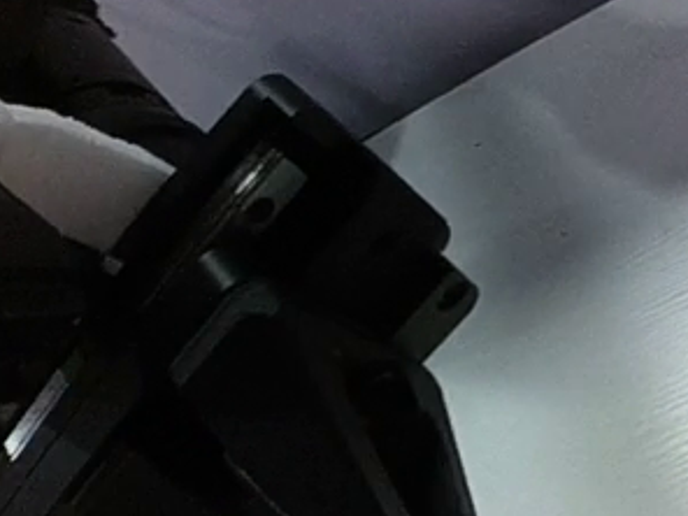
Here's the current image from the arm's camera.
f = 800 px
Question: How far away does the spot at <105, 68> sit from the point where this was shot, in cm? Leave out the unit.
Answer: 18.0

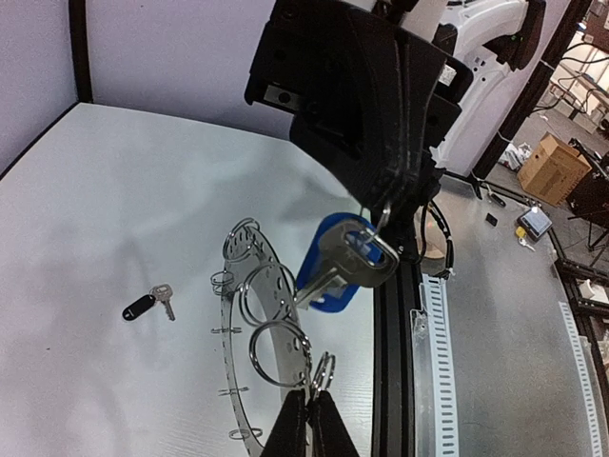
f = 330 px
Question: How far away does the black rail at pixel <395, 381> sit from the point where this was shot, in cm? Leave out the unit.
Answer: 38.1

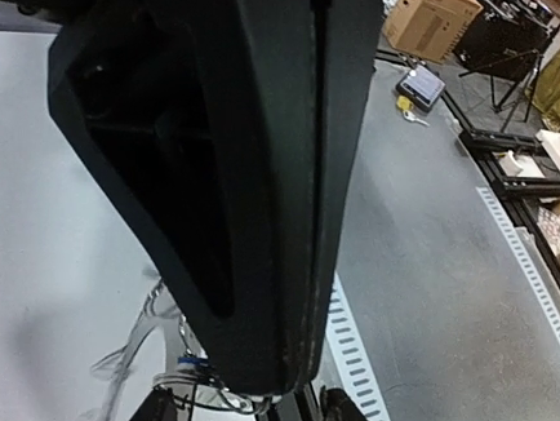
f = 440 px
Question: How far away does the spot at <453, 364> sit from the point where this was shot, in cm? Leave out the unit.
Answer: 44.7

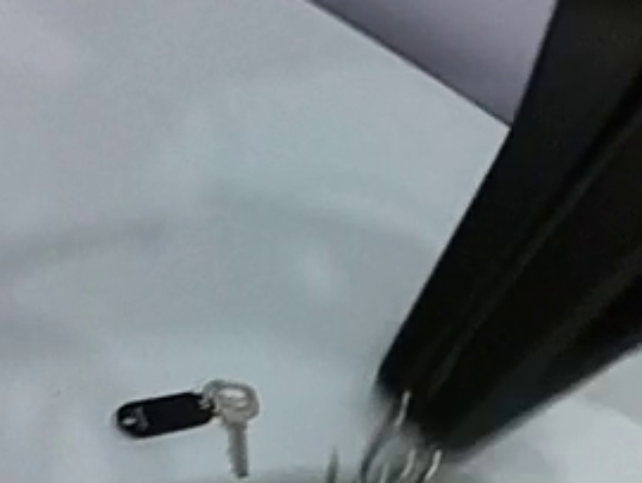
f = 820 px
Question: How far away does the spot at <517, 198> sit from the point where this was shot, in cm? Leave out the unit.
Answer: 8.4

